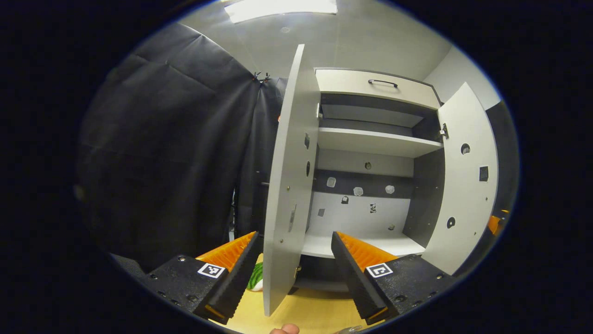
Q: What's the range from the camera to the surface at (251, 199)? [cm] Just the number.
A: 80.5
Q: What's the depth to the surface at (389, 228)? [cm] Just the number.
A: 56.5
Q: Could you estimate how far the surface at (312, 252) is from the camera? [cm] Just the number.
A: 39.4
